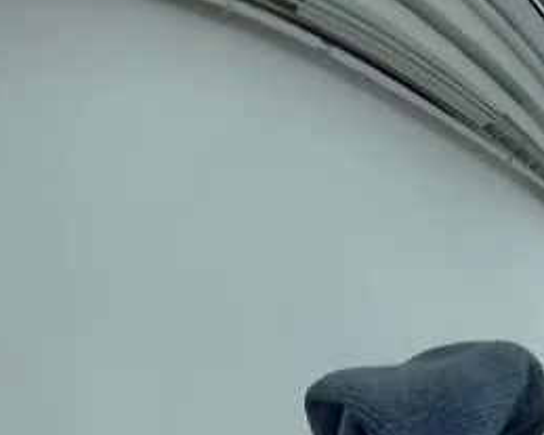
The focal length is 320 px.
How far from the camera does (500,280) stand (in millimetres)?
1169

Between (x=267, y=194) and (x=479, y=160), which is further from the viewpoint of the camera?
(x=479, y=160)

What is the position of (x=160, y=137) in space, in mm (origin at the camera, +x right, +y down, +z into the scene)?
(-290, -210, 862)

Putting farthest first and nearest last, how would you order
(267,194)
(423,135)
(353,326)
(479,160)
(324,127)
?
1. (479,160)
2. (423,135)
3. (324,127)
4. (267,194)
5. (353,326)

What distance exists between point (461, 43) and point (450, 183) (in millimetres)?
656

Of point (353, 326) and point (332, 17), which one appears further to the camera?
point (332, 17)

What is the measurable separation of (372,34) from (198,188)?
3.366 ft

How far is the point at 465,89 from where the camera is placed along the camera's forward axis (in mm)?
1421

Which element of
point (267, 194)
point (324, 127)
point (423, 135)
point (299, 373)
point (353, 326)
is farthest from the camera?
point (423, 135)

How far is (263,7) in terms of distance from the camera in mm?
1292

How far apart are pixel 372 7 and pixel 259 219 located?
91.3 cm

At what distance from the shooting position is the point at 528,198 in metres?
1.78

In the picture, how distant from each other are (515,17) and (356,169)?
3.492ft

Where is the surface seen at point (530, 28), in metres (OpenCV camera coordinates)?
(1.085, -0.959, 1.102)

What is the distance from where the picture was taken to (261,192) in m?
0.89

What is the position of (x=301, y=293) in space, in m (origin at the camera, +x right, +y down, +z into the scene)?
(0.070, 0.187, 0.780)

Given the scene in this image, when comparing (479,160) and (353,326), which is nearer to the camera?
(353,326)

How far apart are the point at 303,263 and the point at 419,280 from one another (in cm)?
43.3

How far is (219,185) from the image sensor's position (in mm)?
853

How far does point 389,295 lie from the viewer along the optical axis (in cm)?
88.0

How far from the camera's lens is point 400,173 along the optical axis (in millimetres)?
1200

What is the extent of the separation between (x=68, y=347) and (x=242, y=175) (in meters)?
0.58

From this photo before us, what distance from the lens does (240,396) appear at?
603 mm
